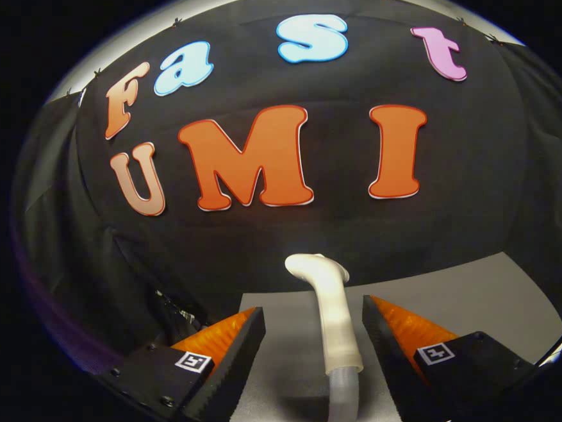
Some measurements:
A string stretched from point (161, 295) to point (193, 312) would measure 24.7 centimeters.
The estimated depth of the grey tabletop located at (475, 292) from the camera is 19.3 centimeters.
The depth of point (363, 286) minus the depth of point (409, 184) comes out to -25.8 centimeters.
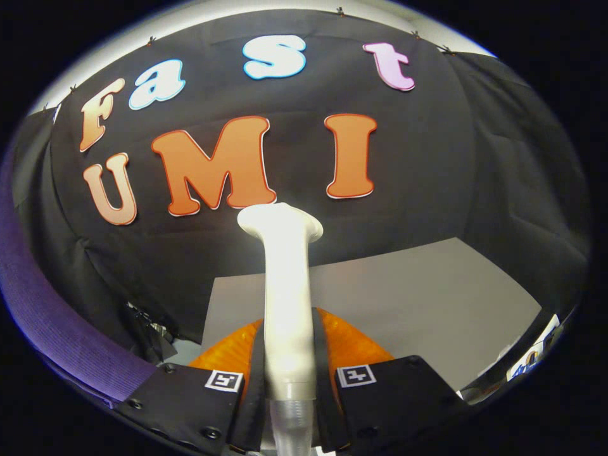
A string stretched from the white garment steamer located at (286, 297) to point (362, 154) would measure 61.5 centimeters.
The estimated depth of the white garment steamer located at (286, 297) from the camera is 12.1 centimeters.
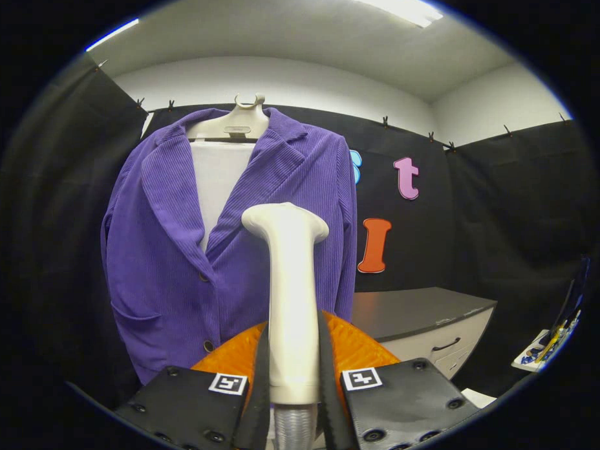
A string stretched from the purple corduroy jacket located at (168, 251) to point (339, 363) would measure 27.9 centimeters.
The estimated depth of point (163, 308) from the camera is 25.0 centimeters.
